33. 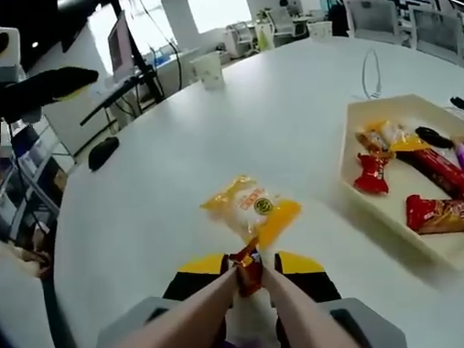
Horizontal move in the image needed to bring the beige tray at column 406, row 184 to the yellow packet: left.
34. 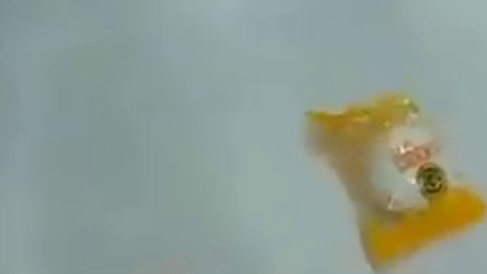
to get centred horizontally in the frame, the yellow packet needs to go left.
